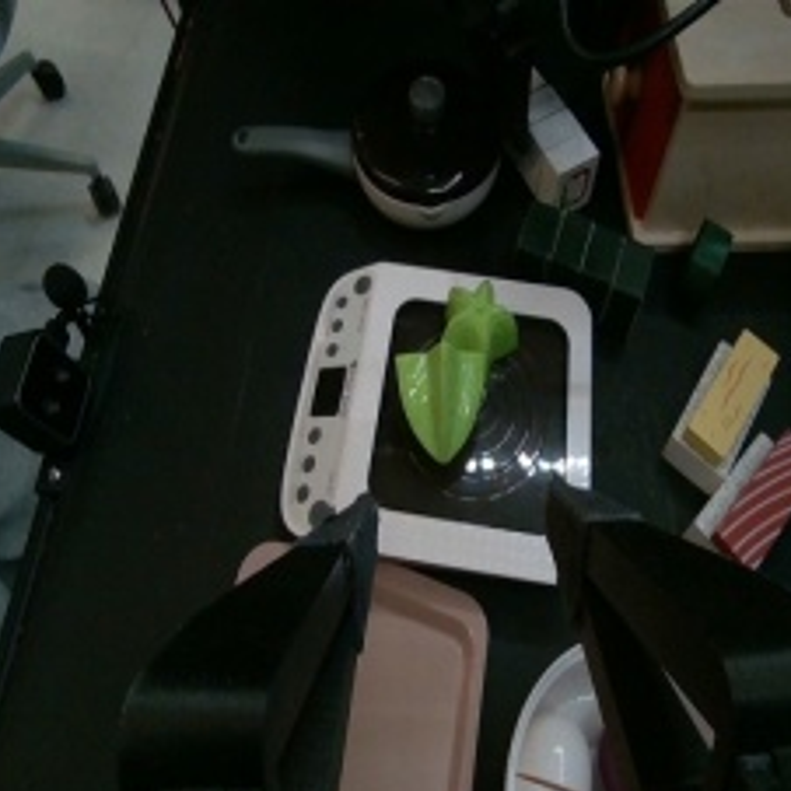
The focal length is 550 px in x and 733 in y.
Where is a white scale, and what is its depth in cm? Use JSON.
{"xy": [477, 516], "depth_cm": 31.5}
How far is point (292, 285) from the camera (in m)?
0.410
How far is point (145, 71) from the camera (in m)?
1.481
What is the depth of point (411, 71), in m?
0.427
